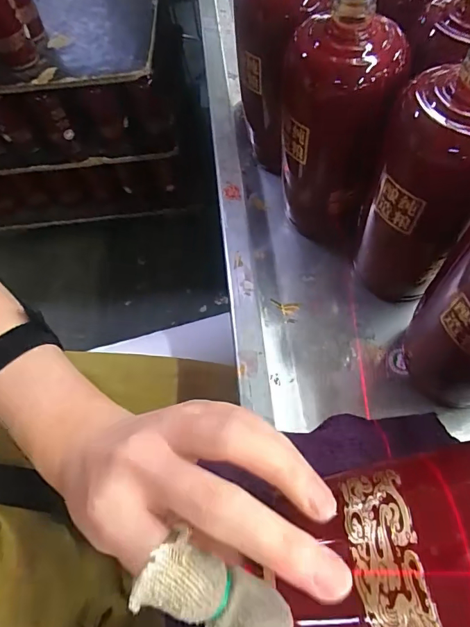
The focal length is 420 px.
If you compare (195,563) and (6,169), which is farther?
(6,169)

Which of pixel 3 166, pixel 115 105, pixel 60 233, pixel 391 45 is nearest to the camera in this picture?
pixel 391 45

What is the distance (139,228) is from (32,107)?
1.298ft

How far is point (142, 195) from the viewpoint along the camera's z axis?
1163 millimetres

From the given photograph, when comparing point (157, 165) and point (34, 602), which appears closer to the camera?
point (34, 602)

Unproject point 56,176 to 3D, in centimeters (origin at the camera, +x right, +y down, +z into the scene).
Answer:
(-48.8, -37.9, 116.5)

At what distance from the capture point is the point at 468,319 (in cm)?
21.2

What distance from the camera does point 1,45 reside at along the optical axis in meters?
0.807

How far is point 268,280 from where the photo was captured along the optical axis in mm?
359

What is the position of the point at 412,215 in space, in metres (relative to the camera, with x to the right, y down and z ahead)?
(0.110, -0.061, 0.250)

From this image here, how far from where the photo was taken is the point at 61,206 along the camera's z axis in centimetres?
120.6

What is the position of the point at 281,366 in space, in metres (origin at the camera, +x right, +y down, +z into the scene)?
(0.036, 0.039, 0.325)

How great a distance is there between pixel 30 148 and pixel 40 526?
0.948m

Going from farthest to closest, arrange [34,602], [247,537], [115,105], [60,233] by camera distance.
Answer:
[60,233]
[115,105]
[34,602]
[247,537]

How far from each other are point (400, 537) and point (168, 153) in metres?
0.995

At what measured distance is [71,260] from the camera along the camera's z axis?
47.92 inches

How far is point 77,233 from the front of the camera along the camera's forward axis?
1.228 metres

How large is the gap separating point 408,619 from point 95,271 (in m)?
1.171

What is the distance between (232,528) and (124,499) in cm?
4.9

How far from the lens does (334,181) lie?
1.172 feet

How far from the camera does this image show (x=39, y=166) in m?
1.026

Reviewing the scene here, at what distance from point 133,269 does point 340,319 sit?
95.3 cm

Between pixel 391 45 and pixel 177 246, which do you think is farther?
pixel 177 246
